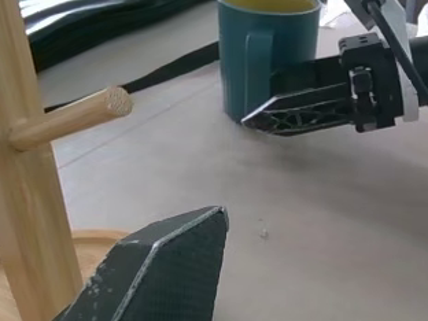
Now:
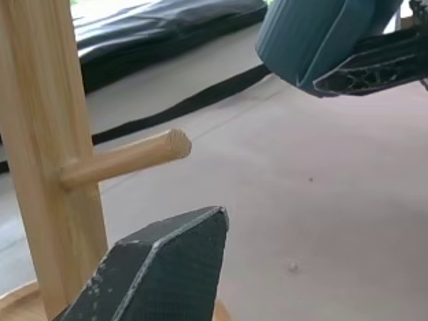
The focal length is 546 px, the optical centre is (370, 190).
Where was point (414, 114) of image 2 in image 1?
hidden
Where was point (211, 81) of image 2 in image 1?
[190, 49]
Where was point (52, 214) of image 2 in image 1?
[4, 175]
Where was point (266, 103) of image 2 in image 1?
hidden
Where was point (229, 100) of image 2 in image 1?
[208, 68]
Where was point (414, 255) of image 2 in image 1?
[387, 222]
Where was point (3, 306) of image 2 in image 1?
out of view
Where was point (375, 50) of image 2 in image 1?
moved
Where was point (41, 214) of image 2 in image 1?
out of view
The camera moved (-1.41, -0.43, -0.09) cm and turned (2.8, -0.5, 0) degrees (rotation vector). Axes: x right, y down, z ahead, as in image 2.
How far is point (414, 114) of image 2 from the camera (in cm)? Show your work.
Match in image 1: hidden, so can't triangulate
Depth by eye ≈ 53.8 cm
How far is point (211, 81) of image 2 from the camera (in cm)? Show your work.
Match in image 1: (190, 49)
Lens distortion: small
Without the rotation = (190, 49) rotated by (-2.8, 0.5, 0) degrees = (197, 77)
Shift in x = 197 - 211 = -14 px
Pixels from centre = 197 - 370 = -173 px
Depth = (focal length · move right - pixels from centre · move ahead) / shift = (546 · (-1.41) - (-173) · (-0.09)) / (-14) = (-769.86 - 15.57) / (-14) = -785.43 / (-14) = 56.1 cm
